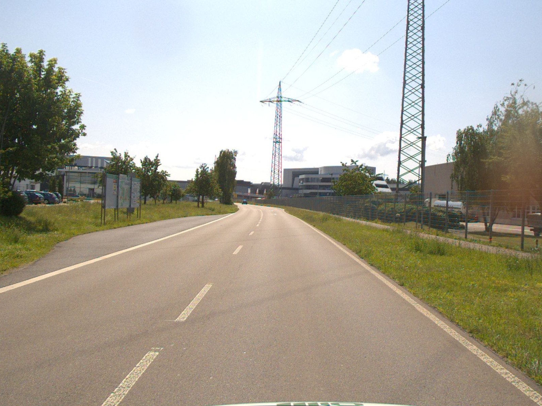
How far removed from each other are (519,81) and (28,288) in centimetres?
4491

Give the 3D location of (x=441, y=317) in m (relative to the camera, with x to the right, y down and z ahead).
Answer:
(2.29, 1.47, 7.26)

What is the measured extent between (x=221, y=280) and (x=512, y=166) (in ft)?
49.5

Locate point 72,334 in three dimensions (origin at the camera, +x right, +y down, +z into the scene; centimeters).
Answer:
(-225, 142, 630)

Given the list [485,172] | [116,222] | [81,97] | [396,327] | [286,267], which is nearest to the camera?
[396,327]

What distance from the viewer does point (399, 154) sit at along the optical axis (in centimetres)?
6301

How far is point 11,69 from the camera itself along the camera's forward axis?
2228cm

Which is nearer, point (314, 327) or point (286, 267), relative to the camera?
point (314, 327)

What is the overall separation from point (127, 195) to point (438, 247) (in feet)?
73.3

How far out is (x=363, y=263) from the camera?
13605 millimetres

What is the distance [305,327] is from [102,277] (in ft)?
18.3

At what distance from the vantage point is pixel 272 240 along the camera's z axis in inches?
819

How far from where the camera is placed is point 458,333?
20.9ft

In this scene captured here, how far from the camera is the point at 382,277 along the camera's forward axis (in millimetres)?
11120

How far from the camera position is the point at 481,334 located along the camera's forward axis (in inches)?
251

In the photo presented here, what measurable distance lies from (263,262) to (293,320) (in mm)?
6710

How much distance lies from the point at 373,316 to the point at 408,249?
10224mm

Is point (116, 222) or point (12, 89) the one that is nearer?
point (12, 89)

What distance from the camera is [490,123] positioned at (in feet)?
161

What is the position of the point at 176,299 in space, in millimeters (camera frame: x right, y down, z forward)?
(-1459, 1421, 8524)

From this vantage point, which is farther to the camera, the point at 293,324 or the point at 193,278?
the point at 193,278

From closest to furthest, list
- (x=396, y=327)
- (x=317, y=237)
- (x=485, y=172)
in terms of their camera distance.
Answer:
1. (x=396, y=327)
2. (x=317, y=237)
3. (x=485, y=172)

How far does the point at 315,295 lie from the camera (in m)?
8.86
